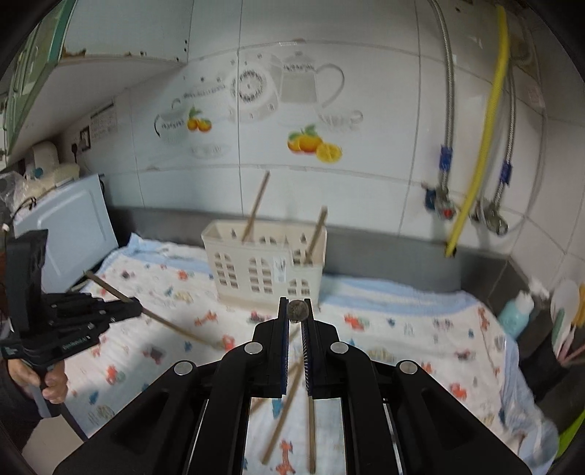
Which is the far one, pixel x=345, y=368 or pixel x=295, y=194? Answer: Pixel x=295, y=194.
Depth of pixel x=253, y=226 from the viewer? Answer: About 378 mm.
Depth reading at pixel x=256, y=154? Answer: About 408 mm.
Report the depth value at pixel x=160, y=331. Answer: About 338 mm.
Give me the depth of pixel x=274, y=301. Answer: About 385 mm.
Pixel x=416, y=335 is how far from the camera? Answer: About 337 mm.
